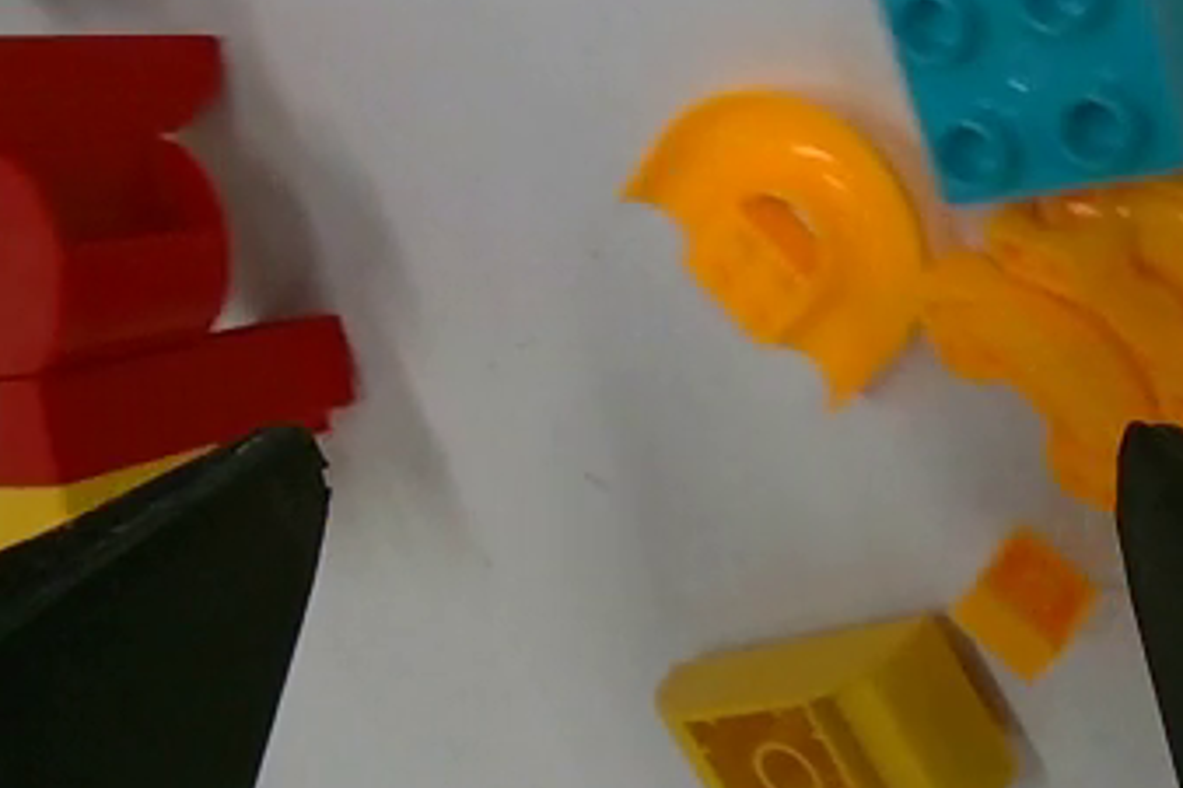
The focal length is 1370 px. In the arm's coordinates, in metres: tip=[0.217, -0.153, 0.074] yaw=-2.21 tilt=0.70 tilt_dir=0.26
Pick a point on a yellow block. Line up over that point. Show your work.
Yellow block: at (859, 740)
Going straight down, the gripper lands at: (925, 280)
Gap right in the image ≈ -0.004 m
Gap up in the image ≈ -0.079 m
Image right, in the arm's axes = (cos(yaw), sin(yaw)) = (cos(-2.21), sin(-2.21)) = (-0.597, -0.803)
Image up, in the arm's axes = (-sin(yaw), cos(yaw)) = (0.803, -0.597)
Move = gap right · image right + gap up · image up = -0.004 · (-0.597, -0.803) + (-0.079) · (0.803, -0.597) = (-0.061, 0.050) m
New position = tip + move = (0.217, -0.153) + (-0.061, 0.050) = (0.156, -0.103) m
Distance to move = √((-0.061)² + 0.050²) = 0.079 m
Lined up already (within 0.02 m)? 0.079 ≥ 0.02, so no
